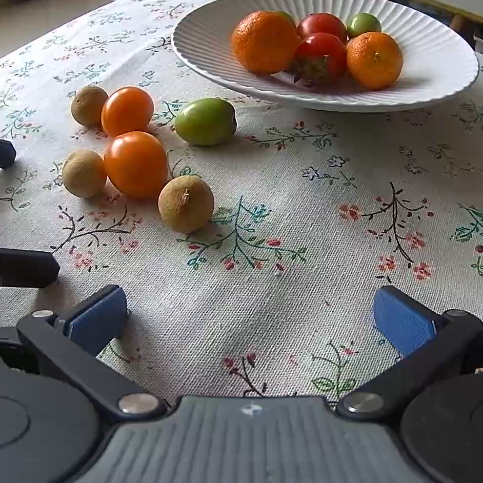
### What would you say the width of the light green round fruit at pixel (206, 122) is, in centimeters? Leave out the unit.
3.4

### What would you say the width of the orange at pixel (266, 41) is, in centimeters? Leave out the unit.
4.2

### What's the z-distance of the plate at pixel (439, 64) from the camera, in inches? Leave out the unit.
8.7

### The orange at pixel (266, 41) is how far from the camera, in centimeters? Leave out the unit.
21.0

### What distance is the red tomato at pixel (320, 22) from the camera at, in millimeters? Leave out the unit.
250

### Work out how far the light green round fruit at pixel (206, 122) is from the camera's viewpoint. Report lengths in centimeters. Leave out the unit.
19.9

